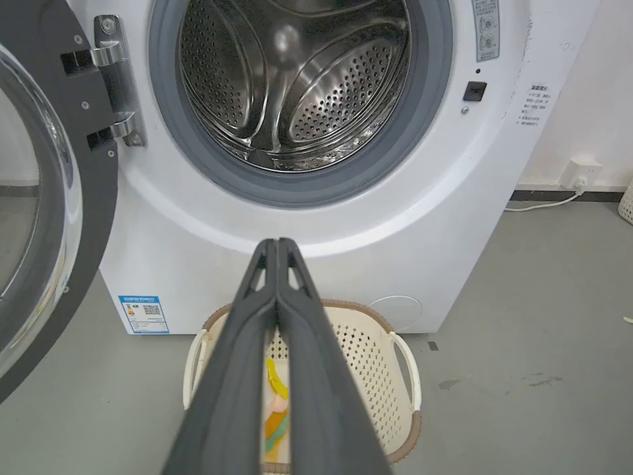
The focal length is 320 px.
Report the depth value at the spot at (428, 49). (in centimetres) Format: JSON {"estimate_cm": 35.0}
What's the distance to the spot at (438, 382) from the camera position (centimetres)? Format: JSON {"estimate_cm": 61.3}
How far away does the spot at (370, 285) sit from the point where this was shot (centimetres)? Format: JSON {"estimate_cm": 55.0}
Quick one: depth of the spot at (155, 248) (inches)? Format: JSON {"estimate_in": 17.9}
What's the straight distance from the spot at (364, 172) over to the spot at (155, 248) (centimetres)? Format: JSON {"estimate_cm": 32.0}
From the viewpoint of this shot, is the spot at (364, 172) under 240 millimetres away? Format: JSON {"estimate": false}
